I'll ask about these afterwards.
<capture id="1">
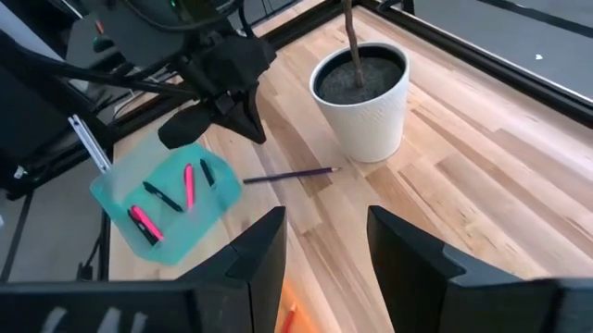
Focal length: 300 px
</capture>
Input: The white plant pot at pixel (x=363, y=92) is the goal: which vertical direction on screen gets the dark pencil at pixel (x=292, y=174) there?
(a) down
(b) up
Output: b
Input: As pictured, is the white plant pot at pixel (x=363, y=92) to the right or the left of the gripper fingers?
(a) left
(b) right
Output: b
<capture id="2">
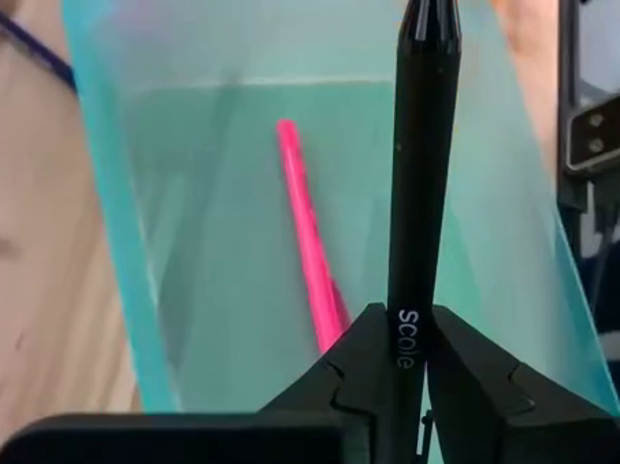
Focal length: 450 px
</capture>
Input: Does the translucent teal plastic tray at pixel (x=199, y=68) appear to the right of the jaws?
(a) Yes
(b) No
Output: b
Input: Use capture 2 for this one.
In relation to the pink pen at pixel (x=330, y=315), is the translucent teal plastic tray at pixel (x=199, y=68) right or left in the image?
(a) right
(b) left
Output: b
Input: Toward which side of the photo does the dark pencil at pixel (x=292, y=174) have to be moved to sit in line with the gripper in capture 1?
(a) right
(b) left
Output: a
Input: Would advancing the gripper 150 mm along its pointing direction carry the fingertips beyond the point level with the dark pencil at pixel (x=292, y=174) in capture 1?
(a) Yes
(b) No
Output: b
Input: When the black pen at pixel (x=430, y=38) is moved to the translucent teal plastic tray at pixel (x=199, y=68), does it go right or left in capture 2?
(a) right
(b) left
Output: b
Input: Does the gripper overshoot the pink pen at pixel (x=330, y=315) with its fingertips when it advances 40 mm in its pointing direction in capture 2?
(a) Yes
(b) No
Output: b
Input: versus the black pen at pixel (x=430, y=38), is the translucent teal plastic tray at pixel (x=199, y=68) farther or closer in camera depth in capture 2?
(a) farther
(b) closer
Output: a
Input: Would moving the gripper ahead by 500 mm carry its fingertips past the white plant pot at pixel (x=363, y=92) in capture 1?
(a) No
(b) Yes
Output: b
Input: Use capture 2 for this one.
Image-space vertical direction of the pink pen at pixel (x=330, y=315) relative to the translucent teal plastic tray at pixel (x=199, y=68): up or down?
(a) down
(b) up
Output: a
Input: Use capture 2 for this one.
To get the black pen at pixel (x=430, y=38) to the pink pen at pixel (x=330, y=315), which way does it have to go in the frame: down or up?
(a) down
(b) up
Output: a
